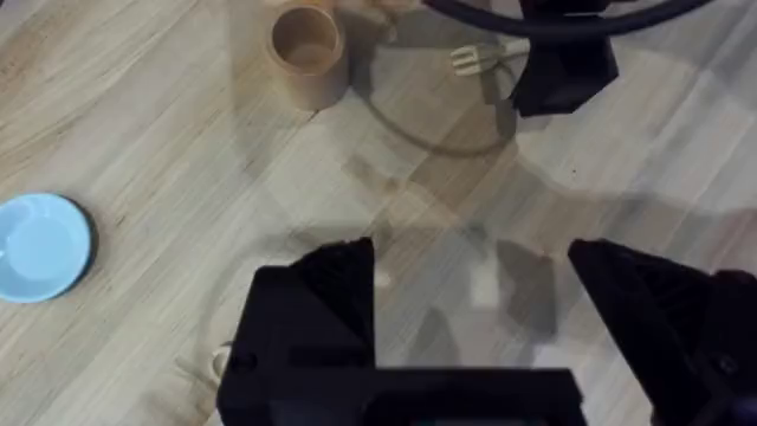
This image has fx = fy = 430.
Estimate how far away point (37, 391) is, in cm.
30.4
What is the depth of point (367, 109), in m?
0.35
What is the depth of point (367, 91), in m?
0.35
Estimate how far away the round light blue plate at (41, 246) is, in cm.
31.2
